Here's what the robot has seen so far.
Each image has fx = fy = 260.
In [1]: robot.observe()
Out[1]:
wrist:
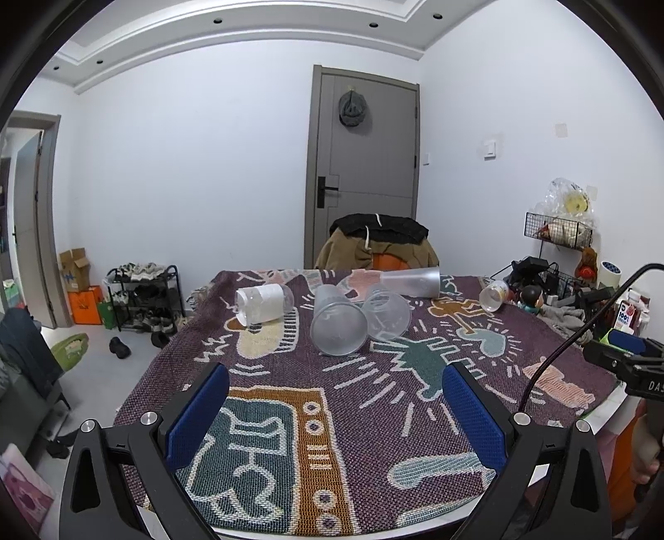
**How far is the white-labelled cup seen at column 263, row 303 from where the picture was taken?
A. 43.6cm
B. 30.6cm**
A. 43.6cm

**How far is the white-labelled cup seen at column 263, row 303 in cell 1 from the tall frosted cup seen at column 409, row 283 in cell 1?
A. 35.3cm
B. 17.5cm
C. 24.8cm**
A. 35.3cm

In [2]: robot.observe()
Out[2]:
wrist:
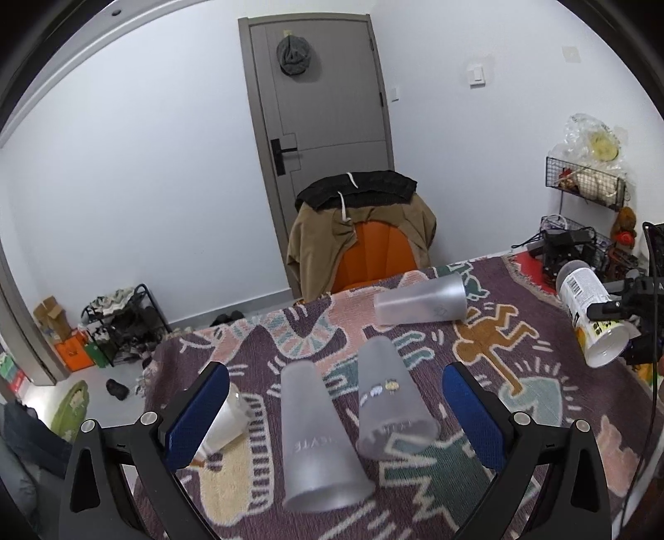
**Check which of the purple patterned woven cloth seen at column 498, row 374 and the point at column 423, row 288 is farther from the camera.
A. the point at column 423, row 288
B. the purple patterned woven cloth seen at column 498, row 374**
A. the point at column 423, row 288

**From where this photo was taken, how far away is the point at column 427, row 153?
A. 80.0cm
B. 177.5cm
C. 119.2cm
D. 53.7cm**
C. 119.2cm

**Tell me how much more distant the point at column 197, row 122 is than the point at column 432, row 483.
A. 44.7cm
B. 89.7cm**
B. 89.7cm

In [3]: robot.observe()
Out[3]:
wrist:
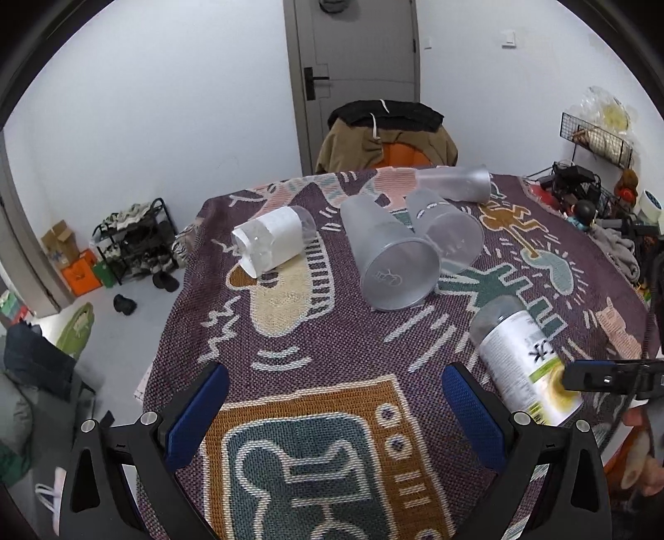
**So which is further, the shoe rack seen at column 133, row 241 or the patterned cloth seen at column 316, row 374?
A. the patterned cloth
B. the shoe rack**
B. the shoe rack

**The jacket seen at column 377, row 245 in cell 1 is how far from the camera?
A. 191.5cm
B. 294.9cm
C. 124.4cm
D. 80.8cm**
C. 124.4cm

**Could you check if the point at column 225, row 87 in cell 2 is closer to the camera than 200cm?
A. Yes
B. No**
A. Yes

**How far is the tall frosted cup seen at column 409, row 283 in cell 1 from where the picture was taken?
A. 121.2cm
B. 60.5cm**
B. 60.5cm

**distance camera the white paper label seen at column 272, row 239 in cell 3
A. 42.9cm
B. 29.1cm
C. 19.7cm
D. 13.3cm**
B. 29.1cm

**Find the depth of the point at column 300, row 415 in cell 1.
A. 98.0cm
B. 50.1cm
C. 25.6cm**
C. 25.6cm

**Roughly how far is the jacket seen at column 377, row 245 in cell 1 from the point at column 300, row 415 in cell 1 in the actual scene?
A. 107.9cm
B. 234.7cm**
A. 107.9cm

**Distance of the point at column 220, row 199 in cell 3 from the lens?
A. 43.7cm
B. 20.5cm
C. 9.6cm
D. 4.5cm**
A. 43.7cm

